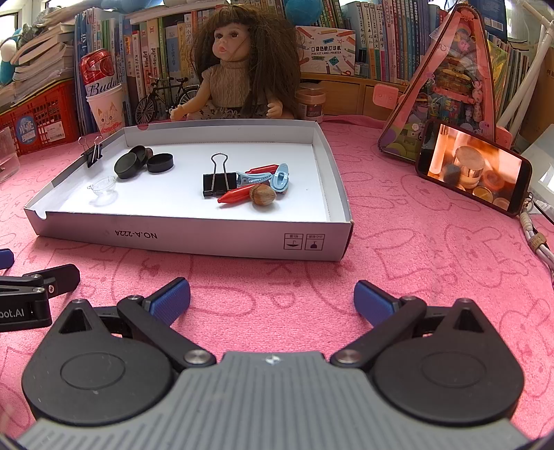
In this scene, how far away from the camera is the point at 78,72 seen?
372mm

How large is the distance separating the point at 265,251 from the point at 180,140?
10.21 inches

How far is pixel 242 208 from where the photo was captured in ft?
0.750

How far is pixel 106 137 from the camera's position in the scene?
42.0 cm

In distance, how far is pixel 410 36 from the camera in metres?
0.390

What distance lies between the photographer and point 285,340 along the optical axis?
0.434 ft

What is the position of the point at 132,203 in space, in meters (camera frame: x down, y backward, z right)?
(-0.017, -0.230, -0.140)

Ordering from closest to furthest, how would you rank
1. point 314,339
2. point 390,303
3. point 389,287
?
point 390,303 → point 314,339 → point 389,287

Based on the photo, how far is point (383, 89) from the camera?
32.1cm

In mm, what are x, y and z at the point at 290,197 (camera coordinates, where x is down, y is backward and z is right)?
(-22, -243, 16)

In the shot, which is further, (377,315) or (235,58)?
(235,58)

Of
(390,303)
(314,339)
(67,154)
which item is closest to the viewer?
(390,303)

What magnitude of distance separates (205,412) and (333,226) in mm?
135

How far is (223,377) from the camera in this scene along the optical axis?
4.9cm

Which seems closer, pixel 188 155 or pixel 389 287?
pixel 389 287

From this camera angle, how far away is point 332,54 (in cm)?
40.9

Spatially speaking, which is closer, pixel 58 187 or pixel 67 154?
pixel 58 187

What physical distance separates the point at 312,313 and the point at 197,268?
0.083 m

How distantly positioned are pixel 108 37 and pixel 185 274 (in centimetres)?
54.2

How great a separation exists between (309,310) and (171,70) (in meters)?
0.526

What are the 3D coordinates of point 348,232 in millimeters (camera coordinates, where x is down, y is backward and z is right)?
(7, -162, 48)

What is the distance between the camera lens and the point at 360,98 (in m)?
0.448

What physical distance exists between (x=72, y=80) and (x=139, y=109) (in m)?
0.197
